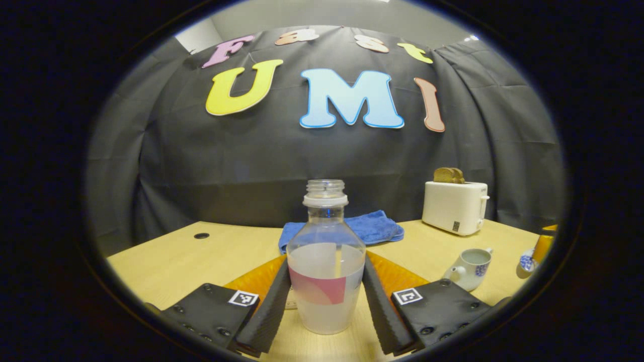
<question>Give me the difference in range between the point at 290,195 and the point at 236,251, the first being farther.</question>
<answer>It's 169 millimeters farther away.</answer>
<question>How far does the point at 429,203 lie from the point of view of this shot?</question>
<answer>Close to 481 millimeters.</answer>
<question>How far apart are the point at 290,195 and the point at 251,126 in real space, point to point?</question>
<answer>Around 316 millimeters.</answer>
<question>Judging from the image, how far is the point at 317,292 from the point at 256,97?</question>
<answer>Approximately 668 millimeters.</answer>
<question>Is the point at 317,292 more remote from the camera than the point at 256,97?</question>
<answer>No</answer>
